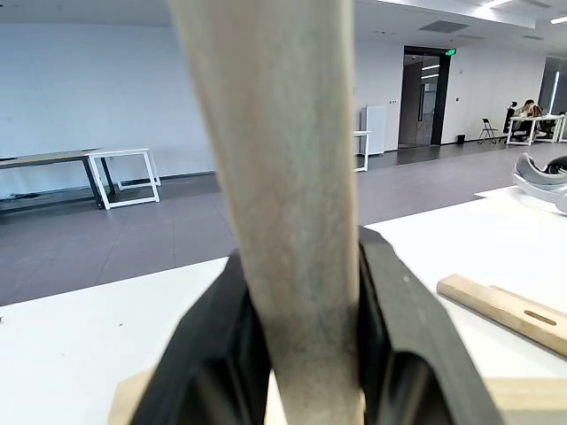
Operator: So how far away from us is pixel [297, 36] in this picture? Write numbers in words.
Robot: Four centimetres.
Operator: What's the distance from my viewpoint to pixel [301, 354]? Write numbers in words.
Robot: Six centimetres.
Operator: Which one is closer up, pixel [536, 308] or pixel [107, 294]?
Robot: Pixel [536, 308].
